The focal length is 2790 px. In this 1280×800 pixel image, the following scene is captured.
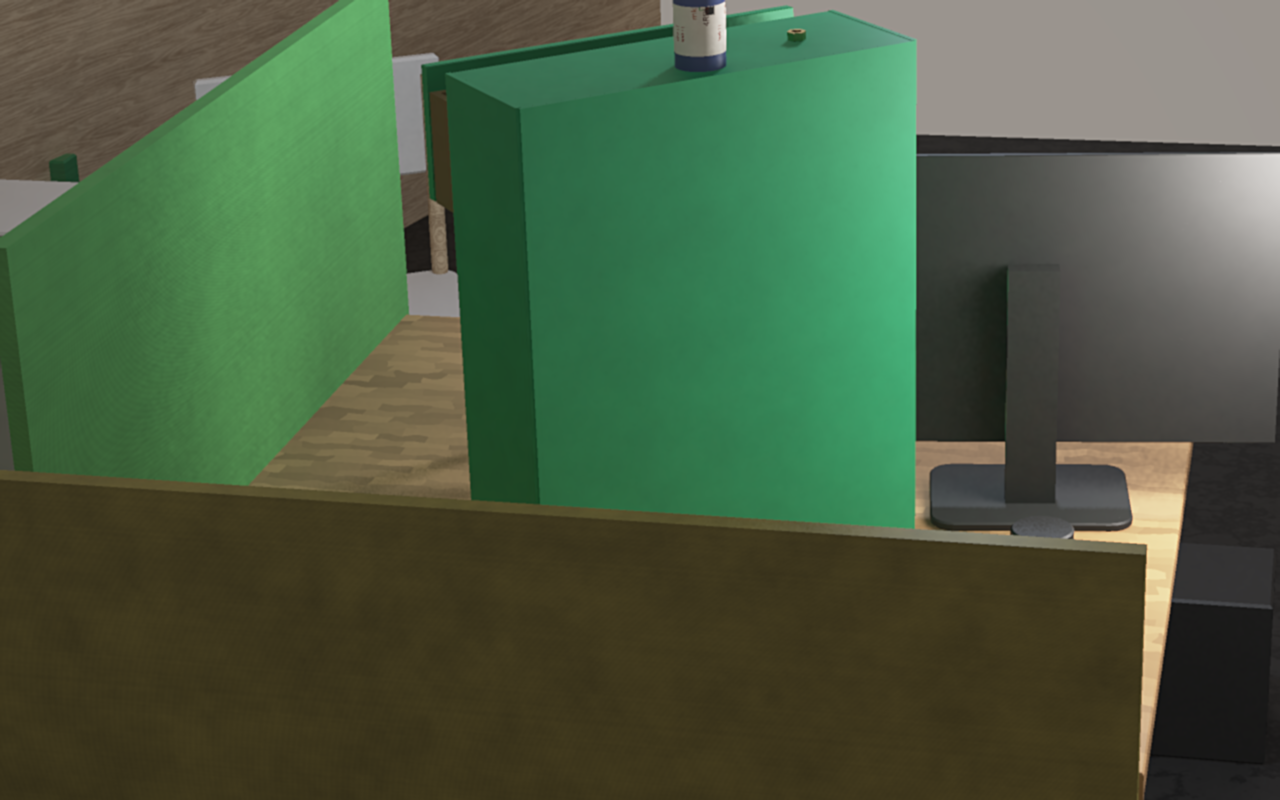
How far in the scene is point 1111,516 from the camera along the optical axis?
303.4 centimetres

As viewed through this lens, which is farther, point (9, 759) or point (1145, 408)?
point (1145, 408)

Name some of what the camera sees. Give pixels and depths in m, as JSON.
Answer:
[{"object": "monitor", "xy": [1090, 319], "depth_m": 3.018}]

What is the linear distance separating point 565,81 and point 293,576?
56.3cm

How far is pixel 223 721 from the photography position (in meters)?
2.382

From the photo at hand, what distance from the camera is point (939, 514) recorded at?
305.5 centimetres

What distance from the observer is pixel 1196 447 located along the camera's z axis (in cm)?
524.0

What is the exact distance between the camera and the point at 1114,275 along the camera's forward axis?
299.8cm

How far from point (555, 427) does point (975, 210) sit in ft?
2.017

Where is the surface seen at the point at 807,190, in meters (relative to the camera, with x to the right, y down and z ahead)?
(0.161, -0.201, 2.676)

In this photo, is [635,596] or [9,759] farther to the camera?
[9,759]

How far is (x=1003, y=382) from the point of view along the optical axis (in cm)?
305.4

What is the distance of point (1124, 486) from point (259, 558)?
1.170 m

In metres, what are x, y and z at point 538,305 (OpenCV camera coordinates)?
(-0.094, -0.087, 2.571)

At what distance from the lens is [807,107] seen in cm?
264.7

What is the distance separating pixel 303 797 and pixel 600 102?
0.678m

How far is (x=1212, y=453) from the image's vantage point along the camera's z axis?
17.093 ft

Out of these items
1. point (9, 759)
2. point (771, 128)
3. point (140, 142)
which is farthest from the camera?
point (140, 142)
